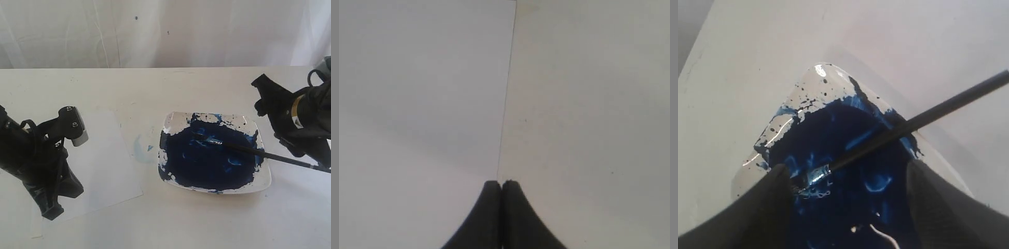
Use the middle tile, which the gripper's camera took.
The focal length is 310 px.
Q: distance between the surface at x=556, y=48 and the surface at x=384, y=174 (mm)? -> Approx. 133 millimeters
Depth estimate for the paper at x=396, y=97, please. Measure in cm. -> Approx. 19.1 centimeters
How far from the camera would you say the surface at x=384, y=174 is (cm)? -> Approx. 18.8 centimeters
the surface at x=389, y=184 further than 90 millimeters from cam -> Yes
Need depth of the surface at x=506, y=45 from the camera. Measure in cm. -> Approx. 19.7 centimeters
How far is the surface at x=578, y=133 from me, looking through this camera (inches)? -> Approx. 7.7 inches
